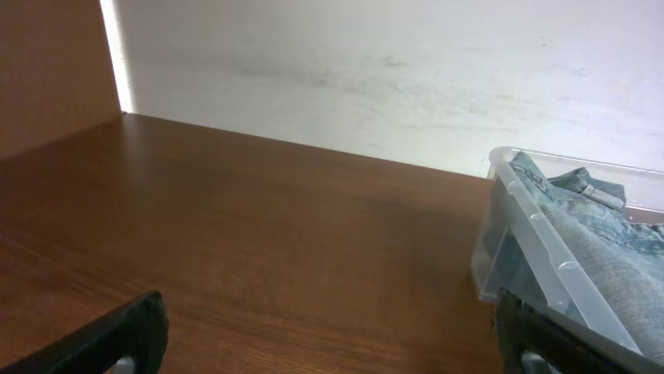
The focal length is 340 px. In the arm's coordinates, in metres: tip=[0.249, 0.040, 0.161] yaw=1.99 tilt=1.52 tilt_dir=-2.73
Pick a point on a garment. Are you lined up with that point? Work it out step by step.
Garment: at (633, 286)
Spot straight below the gripper: below the image
Offset right in the image ≈ 0.183 m
Offset up in the image ≈ 0.076 m
Image right, in the arm's axes = (cos(yaw), sin(yaw)) = (cos(1.99), sin(1.99)) = (-0.407, 0.913)
Image up, in the arm's axes = (-sin(yaw), cos(yaw)) = (-0.913, -0.407)
Move = offset right × image right + offset up × image up = 0.183 × (-0.407, 0.913) + 0.076 × (-0.913, -0.407) = (-0.144, 0.136) m
Target = tip + move = (0.249, 0.040) + (-0.144, 0.136) = (0.105, 0.176) m
Distance to move = √((-0.144)² + 0.136²) = 0.198 m
Lined up (within 0.02 m)? 0.198 ≥ 0.02, so no
